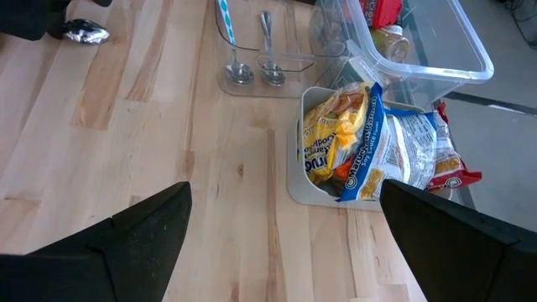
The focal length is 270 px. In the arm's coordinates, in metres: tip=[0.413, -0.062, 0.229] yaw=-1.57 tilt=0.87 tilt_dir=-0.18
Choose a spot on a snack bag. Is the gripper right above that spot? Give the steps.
Snack bag: at (334, 121)
Spot straight below the gripper: (233, 260)
Error right in the image ~ 0.096 m
Error up in the image ~ 0.139 m
Image right, in the arm's axes = (cos(yaw), sin(yaw)) = (cos(-1.57), sin(-1.57)) = (0.001, -1.000)
Image up, in the arm's axes = (-sin(yaw), cos(yaw)) = (1.000, 0.001)
Move = error right * image right + error up * image up = 0.096 * (0.001, -1.000) + 0.139 * (1.000, 0.001) = (0.139, -0.096) m
New position = tip + move = (0.413, -0.062) + (0.139, -0.096) = (0.552, -0.158) m
Distance to move = sqrt(0.139**2 + (-0.096)**2) = 0.169 m
Lined up (within 0.02 m)? 0.169 >= 0.02, so no
